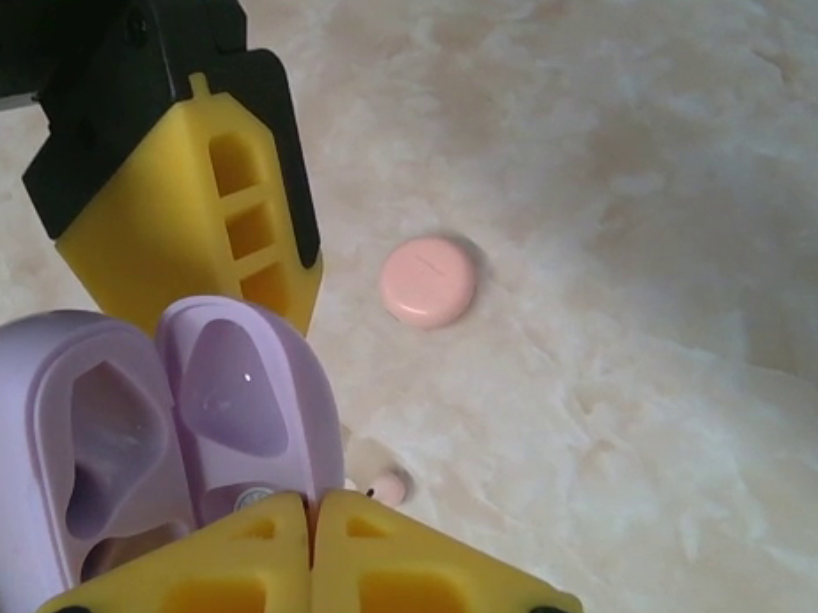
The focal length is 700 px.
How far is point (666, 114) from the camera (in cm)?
38.0
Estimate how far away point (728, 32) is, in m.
0.39
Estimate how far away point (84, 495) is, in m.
0.08
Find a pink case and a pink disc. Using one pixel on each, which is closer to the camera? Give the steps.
Pink case: pixel (91, 442), depth ~ 8.6 cm
Pink disc: pixel (429, 273), depth ~ 35.5 cm
Compare the depths: 8.6 < 35.5
Answer: pink case
